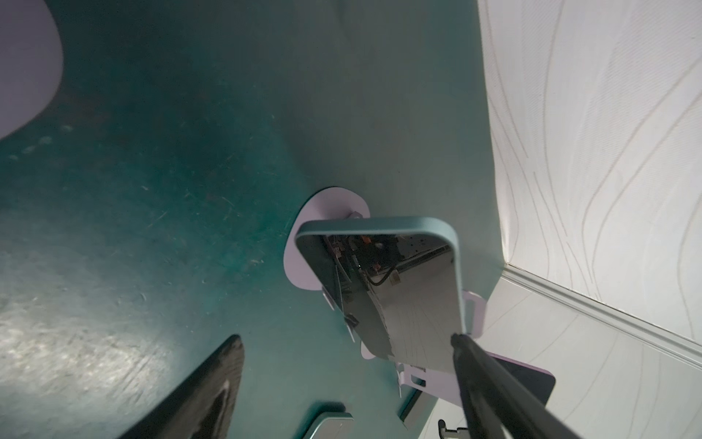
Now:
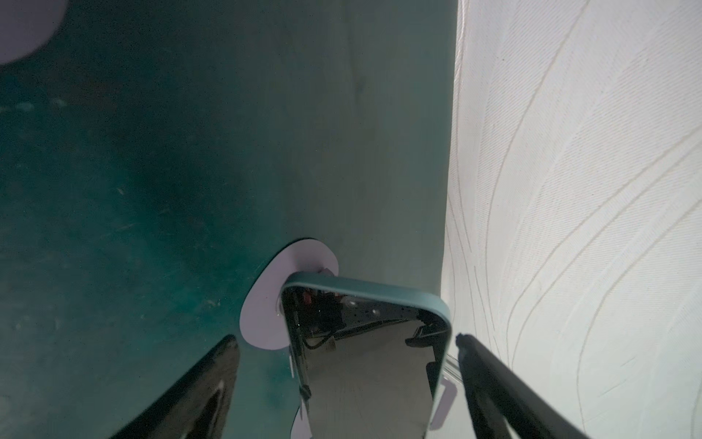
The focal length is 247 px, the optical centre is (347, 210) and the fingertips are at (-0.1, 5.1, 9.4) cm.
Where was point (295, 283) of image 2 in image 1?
[303, 233]
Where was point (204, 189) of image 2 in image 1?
[213, 168]
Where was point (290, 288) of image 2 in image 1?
[302, 240]
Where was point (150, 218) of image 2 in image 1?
[177, 204]
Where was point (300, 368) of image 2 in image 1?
[351, 302]
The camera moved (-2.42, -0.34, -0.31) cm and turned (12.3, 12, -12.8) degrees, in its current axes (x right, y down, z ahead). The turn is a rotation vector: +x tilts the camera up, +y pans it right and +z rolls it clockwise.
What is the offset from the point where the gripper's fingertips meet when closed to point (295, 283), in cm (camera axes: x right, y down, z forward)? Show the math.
Match in image 1: (303, 233)
Lens distortion: small
Without the rotation = (303, 233) rotated by (-12.3, -12, 12.8) degrees = (233, 274)
Disparity in x = 233 - 295 = -62 px
Pixels from centre = 233 - 347 = -114 px
Depth = (focal length · move right - pixels from centre · move ahead) / disparity = (247 · (-2.42) - (-114) · (-0.31)) / (-62) = (-597.74 - 35.34) / (-62) = -633.08 / (-62) = 10.2 cm
Right of the camera ≈ -2.1 cm
Down from the camera ≈ 2.8 cm
Offset = (right, down, depth) - fingertips = (-2.1, 2.8, 10.2) - (-0.1, 5.1, 9.4) = (-2.0, -2.3, 0.8) cm
Would closing now pinch that exact spot? no
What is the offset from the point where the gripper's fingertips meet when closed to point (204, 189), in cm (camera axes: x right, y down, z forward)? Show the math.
Match in image 1: (213, 168)
Lens distortion: small
Without the rotation = (213, 168) rotated by (-12.3, -12, 12.8) degrees = (151, 181)
Disparity in x = 151 - 204 = -53 px
Pixels from centre = 151 - 347 = -196 px
Depth = (focal length · move right - pixels from centre · move ahead) / disparity = (247 · (-2.42) - (-196) · (-0.31)) / (-53) = (-597.74 - 60.76) / (-53) = -658.5 / (-53) = 12.4 cm
Right of the camera = (x - centre x) · depth / focal length = (204 - 347) · 12.4 / 247 = -7.2 cm
Down from the camera = (y - centre y) · depth / focal length = (189 - 210) · 12.4 / 247 = -1.1 cm
Offset = (right, down, depth) - fingertips = (-7.2, -1.1, 12.4) - (-0.1, 5.1, 9.4) = (-7.1, -6.2, 3.0) cm
Would closing now pinch that exact spot? no
